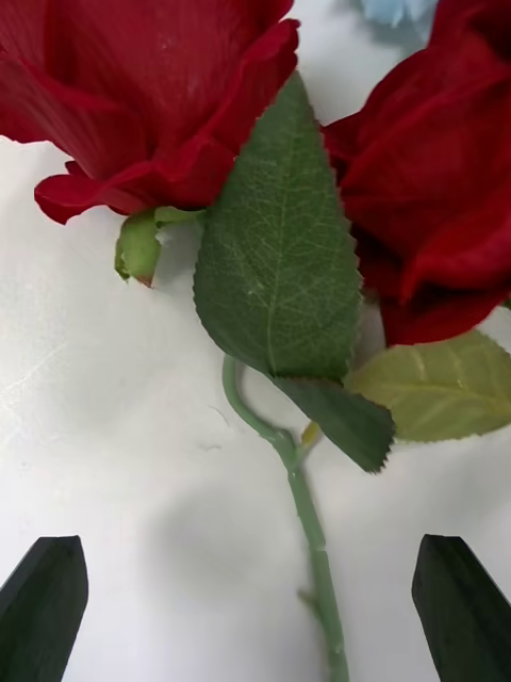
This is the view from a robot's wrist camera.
Find the distance between the surface at (440, 514) and the surface at (235, 169). Roughly is fine. Tell me briefly.
I get 134 mm.
From where this photo was taken, how far away is the surface at (440, 514)? Roughly is fine. Tell me briefly.
Roughly 147 mm.
What is the depth value of the surface at (311, 225)? Roughly is fine. Tell me briefly.
Its depth is about 81 mm.
Tell me the distance from the viewpoint to the surface at (228, 380). Roughly is fine. Tell me briefly.
I'd say 144 mm.
Would you say the surface at (235, 169) lies more than 50 mm from where the camera is? Yes or no?
yes
